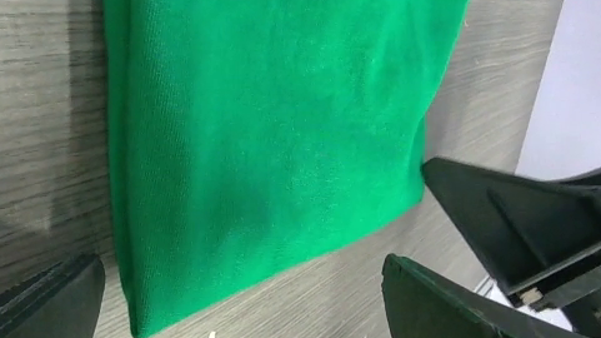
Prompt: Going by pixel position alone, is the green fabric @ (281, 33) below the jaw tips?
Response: no

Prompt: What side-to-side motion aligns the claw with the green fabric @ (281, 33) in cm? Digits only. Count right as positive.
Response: +1.4

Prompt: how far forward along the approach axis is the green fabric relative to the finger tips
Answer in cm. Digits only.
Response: 6.3

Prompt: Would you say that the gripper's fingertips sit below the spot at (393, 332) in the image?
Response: no

